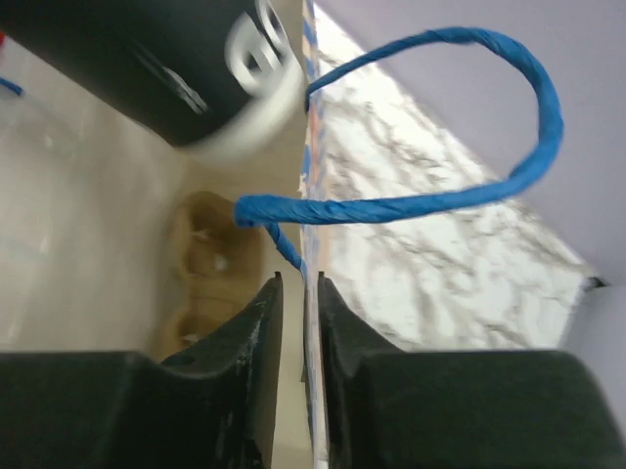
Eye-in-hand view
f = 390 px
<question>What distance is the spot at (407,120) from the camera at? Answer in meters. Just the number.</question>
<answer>0.621</answer>
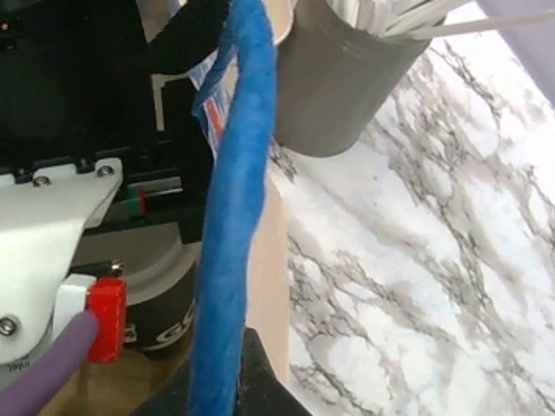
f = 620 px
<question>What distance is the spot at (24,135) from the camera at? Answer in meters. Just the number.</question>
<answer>0.203</answer>
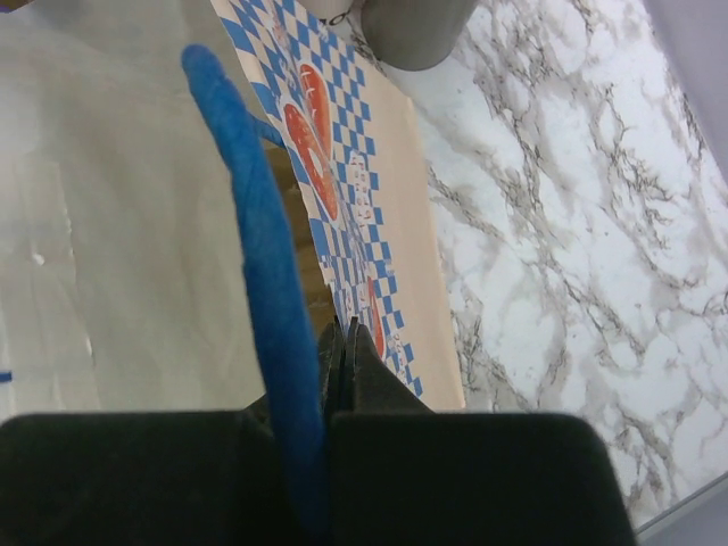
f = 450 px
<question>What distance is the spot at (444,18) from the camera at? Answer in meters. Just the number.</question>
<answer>0.390</answer>
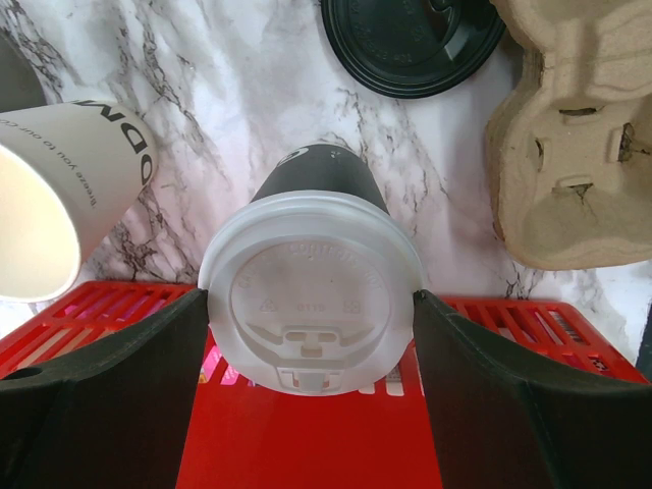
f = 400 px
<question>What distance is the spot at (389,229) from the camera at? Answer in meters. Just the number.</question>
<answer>0.135</answer>
